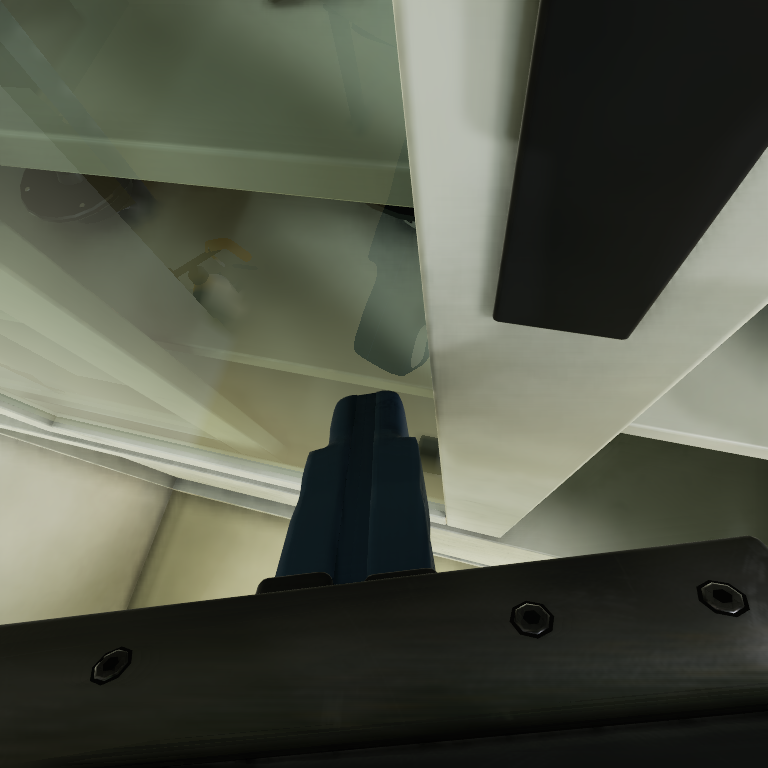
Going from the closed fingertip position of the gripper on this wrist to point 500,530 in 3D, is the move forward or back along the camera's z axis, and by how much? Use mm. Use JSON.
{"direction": "forward", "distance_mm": 233}

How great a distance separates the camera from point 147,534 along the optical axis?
117.6 cm

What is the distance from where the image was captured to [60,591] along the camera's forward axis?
3.099ft

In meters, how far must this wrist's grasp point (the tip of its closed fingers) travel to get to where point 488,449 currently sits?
0.04

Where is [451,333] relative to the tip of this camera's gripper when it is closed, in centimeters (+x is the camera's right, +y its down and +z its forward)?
(1.7, -2.2, -5.6)

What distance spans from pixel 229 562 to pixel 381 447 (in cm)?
117.9

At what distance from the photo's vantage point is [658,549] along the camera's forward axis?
61 mm

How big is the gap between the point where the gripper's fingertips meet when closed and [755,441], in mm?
208

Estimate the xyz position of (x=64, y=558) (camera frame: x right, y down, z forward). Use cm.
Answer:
(-61.8, 33.8, 94.0)

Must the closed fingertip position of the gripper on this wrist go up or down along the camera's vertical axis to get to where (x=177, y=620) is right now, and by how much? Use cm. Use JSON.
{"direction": "down", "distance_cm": 1.9}

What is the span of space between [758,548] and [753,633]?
0.043 feet

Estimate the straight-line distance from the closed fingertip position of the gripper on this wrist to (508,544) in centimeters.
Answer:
34.0

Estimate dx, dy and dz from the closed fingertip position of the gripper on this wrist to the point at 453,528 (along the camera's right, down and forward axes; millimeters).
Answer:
(68, 123, 301)

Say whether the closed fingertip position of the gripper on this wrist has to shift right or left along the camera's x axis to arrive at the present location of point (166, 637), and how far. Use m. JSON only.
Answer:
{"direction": "left", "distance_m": 0.024}

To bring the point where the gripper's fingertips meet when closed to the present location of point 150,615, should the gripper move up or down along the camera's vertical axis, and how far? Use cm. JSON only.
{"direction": "down", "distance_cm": 1.9}

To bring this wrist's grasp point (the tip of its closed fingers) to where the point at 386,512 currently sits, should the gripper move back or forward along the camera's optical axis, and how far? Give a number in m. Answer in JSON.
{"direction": "back", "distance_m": 0.058}

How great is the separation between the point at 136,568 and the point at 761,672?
1341 millimetres

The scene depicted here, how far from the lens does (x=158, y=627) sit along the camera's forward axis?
6.3 cm

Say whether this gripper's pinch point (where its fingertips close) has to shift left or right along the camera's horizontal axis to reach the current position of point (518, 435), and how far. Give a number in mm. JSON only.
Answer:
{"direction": "right", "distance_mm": 44}

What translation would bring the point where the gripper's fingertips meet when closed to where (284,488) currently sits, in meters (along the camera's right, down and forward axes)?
(-0.097, 0.094, 0.336)
